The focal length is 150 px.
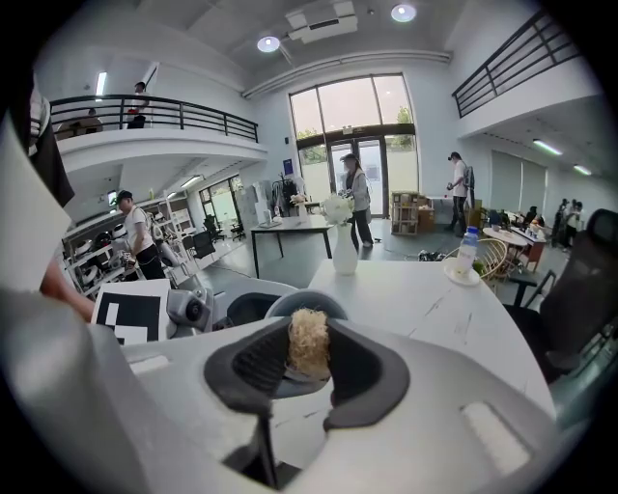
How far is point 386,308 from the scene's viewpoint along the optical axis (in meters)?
0.390

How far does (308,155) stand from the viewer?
13.558 feet

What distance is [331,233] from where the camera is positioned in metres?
3.364

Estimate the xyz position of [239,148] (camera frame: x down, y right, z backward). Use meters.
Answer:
(-2.705, -1.922, -3.299)

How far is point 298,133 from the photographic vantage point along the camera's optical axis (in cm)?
386.0

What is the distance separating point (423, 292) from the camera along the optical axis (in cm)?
40.5

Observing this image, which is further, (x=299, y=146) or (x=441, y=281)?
(x=299, y=146)

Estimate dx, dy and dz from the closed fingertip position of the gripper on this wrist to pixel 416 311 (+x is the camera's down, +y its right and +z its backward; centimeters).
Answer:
(13.6, 31.9, -24.4)

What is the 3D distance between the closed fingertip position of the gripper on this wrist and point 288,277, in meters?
2.076

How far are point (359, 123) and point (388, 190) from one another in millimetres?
2100

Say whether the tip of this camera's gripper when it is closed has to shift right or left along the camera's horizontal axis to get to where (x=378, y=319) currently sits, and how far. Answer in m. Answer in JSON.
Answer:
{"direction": "right", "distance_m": 0.196}

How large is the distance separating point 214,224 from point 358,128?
6.612m

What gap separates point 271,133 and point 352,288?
17.279 ft

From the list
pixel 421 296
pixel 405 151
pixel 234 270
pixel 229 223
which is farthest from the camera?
pixel 229 223

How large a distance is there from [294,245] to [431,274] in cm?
288.8

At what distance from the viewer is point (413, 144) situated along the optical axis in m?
2.965

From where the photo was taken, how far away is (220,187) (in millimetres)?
5341

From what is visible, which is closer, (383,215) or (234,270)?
(234,270)

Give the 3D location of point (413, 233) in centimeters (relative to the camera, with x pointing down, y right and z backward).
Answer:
(-27.5, 219.6, -270.7)

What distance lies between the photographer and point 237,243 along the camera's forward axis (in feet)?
14.741

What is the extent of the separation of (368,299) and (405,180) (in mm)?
4387

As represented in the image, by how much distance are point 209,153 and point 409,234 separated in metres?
4.798

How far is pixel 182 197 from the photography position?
16.922 ft

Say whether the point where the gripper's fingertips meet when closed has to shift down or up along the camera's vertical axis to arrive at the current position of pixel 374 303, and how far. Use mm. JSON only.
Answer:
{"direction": "down", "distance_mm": 125}

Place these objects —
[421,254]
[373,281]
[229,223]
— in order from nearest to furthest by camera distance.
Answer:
[373,281]
[421,254]
[229,223]

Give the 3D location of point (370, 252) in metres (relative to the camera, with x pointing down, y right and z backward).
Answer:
(0.095, 1.048, -2.435)

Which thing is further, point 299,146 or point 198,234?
point 299,146
